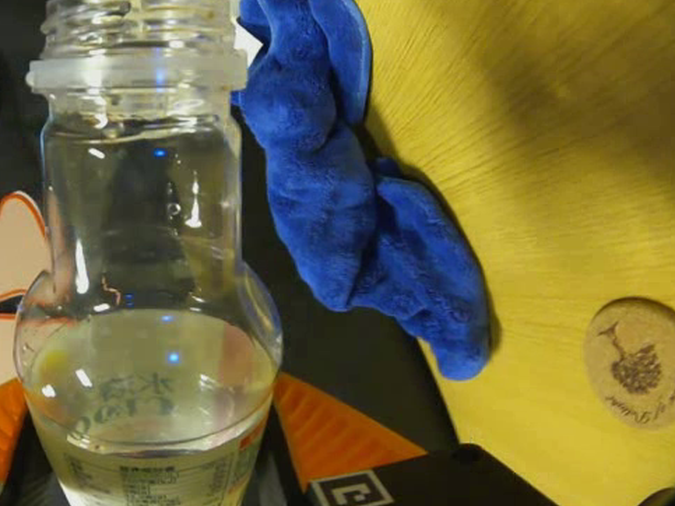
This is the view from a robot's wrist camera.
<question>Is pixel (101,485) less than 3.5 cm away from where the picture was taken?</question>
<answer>No</answer>
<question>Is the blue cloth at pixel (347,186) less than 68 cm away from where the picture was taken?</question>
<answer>Yes</answer>
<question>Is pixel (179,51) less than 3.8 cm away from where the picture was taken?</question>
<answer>No</answer>
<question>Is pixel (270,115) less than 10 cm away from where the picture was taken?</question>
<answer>No</answer>
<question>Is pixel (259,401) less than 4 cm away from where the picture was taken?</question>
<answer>No</answer>
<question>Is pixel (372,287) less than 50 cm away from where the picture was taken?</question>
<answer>Yes</answer>
